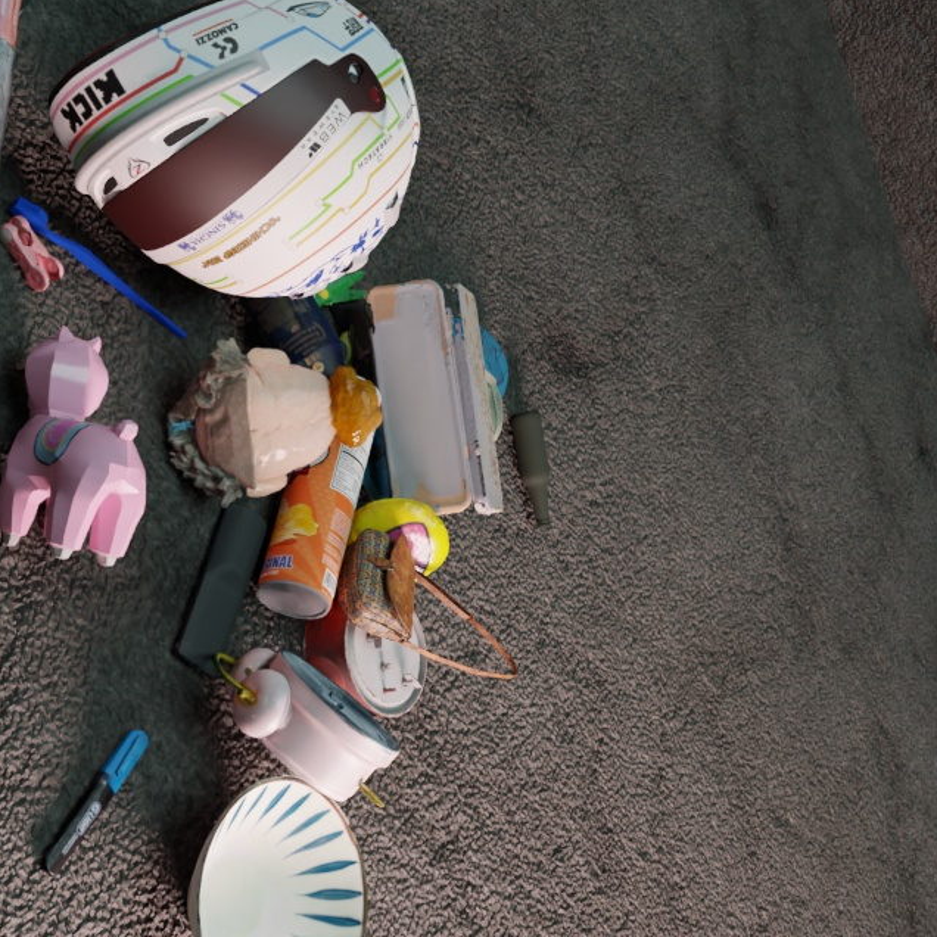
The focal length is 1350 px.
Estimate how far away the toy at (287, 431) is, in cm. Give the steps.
Edge pixels: (167, 418), (382, 418)
True span ≈ 17.2 cm
Span in the image = 382 − 167 = 215 px
Depth = focal length × true span / span in the image = 1350 × 17.2 / 215 = 108.0 cm
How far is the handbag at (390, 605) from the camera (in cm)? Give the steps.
Edge pixels: (366, 530), (503, 679)
True span ≈ 17.1 cm
Span in the image = √((503 − 366)² + (679 − 530)²) = 202 px
Depth = focal length × true span / span in the image = 1350 × 17.1 / 202 = 114.3 cm
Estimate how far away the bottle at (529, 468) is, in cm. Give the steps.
Edge pixels: (523, 412), (544, 526)
True span ≈ 12.3 cm
Span in the image = √((544 − 523)² + (526 − 412)²) = 116 px
Depth = focal length × true span / span in the image = 1350 × 12.3 / 116 = 143.1 cm
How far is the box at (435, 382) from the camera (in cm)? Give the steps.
Edge pixels: (424, 279), (454, 513)
True span ≈ 22.0 cm
Span in the image = √((454 − 424)² + (513 − 279)²) = 236 px
Depth = focal length × true span / span in the image = 1350 × 22.0 / 236 = 125.8 cm
